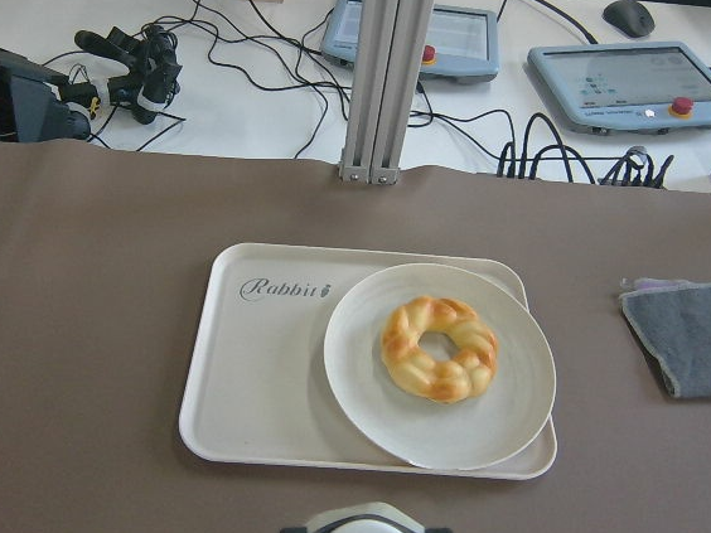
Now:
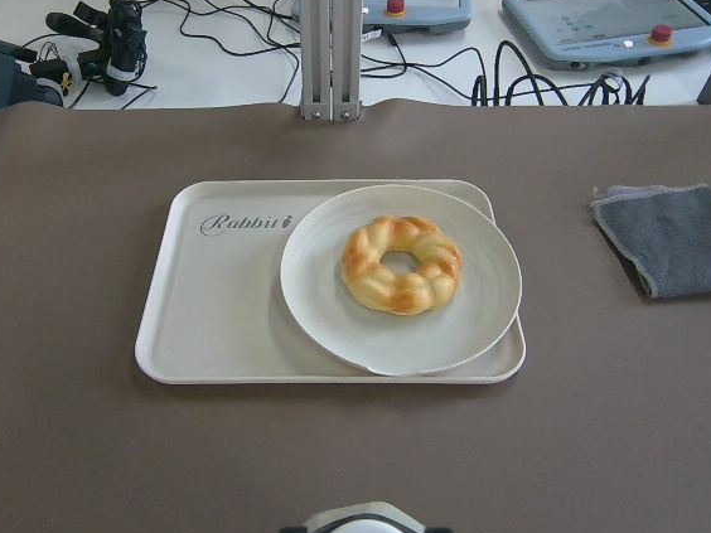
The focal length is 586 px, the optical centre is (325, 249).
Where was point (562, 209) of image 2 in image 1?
[591, 297]
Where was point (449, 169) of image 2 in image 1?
[482, 245]
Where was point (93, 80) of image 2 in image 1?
[121, 105]
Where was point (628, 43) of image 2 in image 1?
[649, 112]
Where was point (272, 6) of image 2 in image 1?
[301, 40]
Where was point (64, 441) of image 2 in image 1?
[109, 515]
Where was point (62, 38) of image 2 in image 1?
[88, 56]
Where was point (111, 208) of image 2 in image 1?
[151, 263]
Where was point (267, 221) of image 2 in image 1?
[306, 288]
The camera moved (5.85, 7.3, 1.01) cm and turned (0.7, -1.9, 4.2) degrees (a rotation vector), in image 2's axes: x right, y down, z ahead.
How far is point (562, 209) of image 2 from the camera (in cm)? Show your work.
In image 1: (591, 297)
Lens distortion: small
With the camera's turn undone = (591, 297) rotated by (-0.7, 1.9, -4.2) degrees = (618, 284)
Disparity in y = 284 − 209 = 75 px
Pixels from centre = 284 − 249 = 35 px
Depth = (focal length × move down − pixels from centre × move ahead) / disparity = (586 × 7.3 − 35 × 1.01) / 75 = (4277.8 − 35.35) / 75 = 4242.45 / 75 = 56.6 cm
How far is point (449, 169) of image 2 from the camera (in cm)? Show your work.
In image 1: (482, 245)
Lens distortion: small
With the camera's turn undone = (482, 245) rotated by (-0.7, 1.9, -4.2) degrees = (503, 240)
Disparity in y = 240 − 169 = 71 px
Pixels from centre = 240 − 249 = -9 px
Depth = (focal length × move down − pixels from centre × move ahead) / disparity = (586 × 7.3 − (-9) × 1.01) / 71 = (4277.8 − (-9.09)) / 71 = 4286.89 / 71 = 60.4 cm
